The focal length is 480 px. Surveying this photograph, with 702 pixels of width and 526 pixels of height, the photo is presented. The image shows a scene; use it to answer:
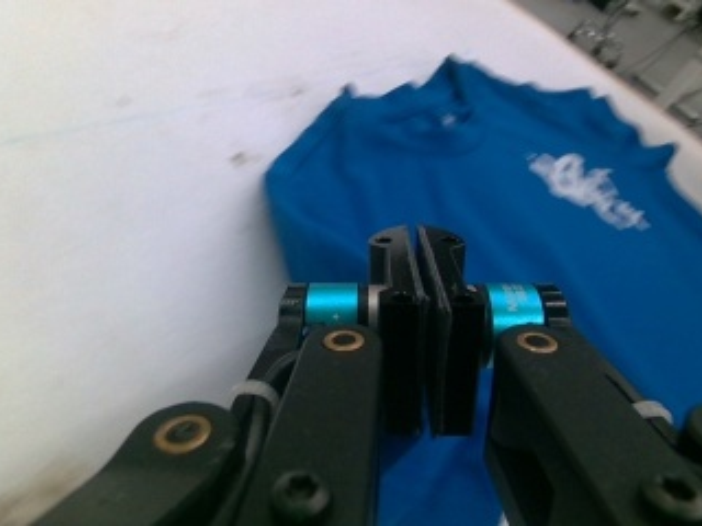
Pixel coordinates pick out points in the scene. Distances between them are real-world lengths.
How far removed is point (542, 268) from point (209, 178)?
0.569ft

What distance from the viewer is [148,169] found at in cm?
20.2

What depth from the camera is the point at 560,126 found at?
377 millimetres

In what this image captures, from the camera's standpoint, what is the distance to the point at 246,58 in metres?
0.284

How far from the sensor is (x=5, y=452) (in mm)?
125

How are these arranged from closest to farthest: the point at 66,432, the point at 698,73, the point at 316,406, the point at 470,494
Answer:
the point at 316,406 → the point at 66,432 → the point at 470,494 → the point at 698,73

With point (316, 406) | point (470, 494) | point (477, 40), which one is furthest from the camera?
point (477, 40)

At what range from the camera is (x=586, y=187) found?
33.2cm

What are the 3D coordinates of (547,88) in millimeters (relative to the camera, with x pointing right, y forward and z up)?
(185, 438, 164)

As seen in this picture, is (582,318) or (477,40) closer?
(582,318)

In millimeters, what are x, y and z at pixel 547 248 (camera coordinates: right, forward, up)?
(110, 262, 8)

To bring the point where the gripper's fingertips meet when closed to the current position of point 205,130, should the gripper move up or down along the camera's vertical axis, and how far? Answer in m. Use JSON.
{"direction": "up", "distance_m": 0.065}

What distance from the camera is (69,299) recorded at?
0.156 m

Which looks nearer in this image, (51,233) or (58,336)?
(58,336)

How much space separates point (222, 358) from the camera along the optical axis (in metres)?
0.161

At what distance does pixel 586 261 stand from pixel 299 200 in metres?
0.172

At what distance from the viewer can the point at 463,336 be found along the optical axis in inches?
3.28

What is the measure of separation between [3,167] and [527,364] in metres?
0.195

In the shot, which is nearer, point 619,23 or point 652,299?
point 652,299

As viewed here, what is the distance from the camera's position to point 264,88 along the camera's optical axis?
26.9 centimetres

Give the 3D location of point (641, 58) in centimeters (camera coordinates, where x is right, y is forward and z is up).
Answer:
(183.0, 290.0, 129.3)

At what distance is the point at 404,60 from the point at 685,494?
0.364 meters

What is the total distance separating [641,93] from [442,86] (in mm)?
2901

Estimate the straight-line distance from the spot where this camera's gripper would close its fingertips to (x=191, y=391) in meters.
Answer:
0.085

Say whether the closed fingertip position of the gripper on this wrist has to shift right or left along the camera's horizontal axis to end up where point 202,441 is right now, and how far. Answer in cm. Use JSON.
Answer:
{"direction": "left", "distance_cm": 3.2}

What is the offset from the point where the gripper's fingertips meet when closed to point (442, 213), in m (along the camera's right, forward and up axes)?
(0.034, 0.140, 0.028)

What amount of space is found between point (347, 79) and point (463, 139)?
0.085 metres
